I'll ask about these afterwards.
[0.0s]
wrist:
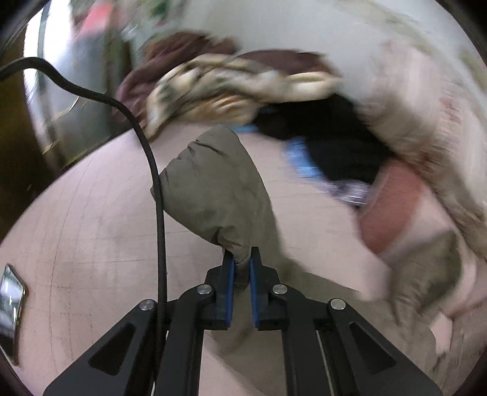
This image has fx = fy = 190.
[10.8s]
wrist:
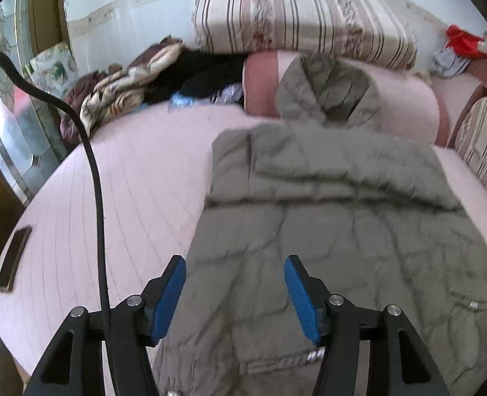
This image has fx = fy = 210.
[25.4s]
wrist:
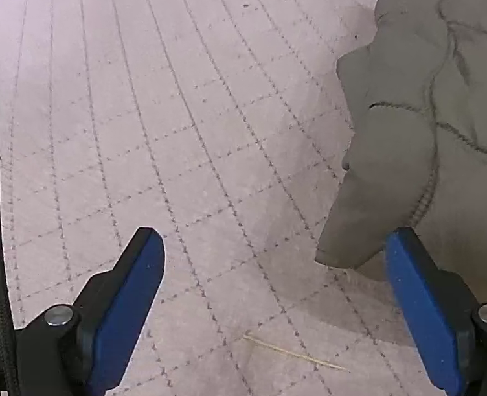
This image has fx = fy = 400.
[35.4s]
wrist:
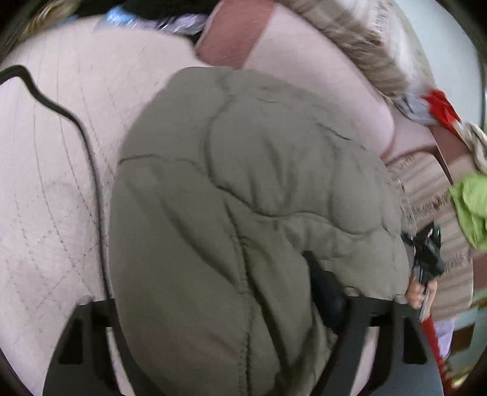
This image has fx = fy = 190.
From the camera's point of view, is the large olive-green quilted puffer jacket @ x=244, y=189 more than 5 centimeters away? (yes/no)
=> Yes
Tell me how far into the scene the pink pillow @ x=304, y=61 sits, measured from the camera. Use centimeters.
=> Approx. 30.8 centimeters
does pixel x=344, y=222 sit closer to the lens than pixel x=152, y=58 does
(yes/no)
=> Yes
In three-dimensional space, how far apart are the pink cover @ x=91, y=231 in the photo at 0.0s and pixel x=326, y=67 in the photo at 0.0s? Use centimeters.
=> Approx. 58.6 centimeters
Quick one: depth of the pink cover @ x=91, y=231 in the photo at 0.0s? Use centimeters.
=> Approx. 19.7 centimeters
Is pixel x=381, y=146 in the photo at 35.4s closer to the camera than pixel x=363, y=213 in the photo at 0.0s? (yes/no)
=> No
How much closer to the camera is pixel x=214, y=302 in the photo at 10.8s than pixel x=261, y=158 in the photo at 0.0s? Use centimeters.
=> 20.2 centimeters
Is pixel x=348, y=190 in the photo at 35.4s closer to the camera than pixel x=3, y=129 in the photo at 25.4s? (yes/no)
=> Yes
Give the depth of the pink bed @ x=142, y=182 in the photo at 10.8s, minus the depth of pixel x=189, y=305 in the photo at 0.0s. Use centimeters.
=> 28.4 centimeters
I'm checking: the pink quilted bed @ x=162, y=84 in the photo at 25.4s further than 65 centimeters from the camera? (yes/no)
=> No
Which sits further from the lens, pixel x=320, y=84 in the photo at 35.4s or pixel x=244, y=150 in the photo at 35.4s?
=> Pixel x=320, y=84 in the photo at 35.4s
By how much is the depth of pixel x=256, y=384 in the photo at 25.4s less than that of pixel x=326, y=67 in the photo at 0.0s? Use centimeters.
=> 16.3 centimeters
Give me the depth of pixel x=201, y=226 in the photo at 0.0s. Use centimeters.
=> Approx. 10.1 centimeters
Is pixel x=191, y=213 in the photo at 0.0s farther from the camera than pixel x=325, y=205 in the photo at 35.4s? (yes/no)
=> No
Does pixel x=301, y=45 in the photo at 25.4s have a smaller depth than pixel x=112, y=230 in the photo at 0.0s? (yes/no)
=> No
